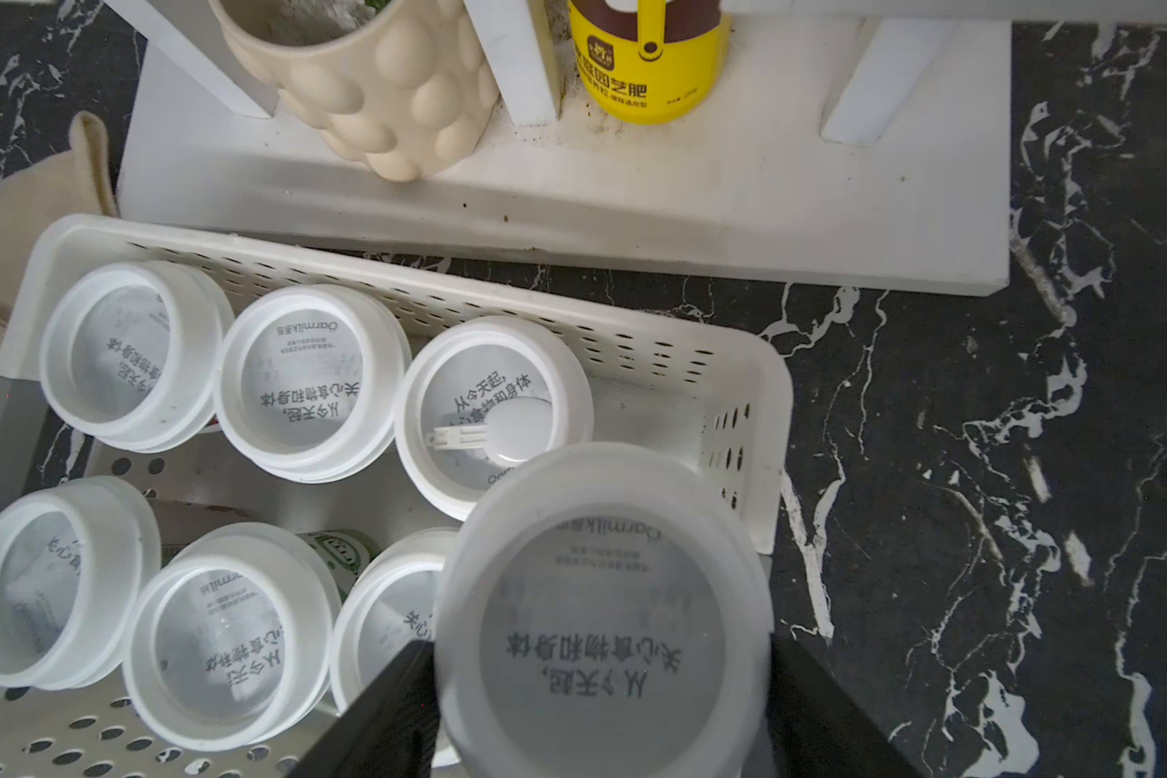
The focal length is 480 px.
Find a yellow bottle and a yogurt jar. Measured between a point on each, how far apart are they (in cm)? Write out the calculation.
Yellow bottle: pixel (649, 22), depth ≈ 17.7 cm
Yogurt jar: pixel (583, 685), depth ≈ 7.9 cm
Gap across the image ≈ 17.5 cm
Depth gap = 17.7 - 7.9 = 9.8 cm
Straight-line distance = √(gap across the image² + depth gap²) = √(17.5² + 9.8²) = 20.1 cm
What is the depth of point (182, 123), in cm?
26.9
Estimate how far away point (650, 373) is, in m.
0.218
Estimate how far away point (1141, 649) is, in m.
0.209
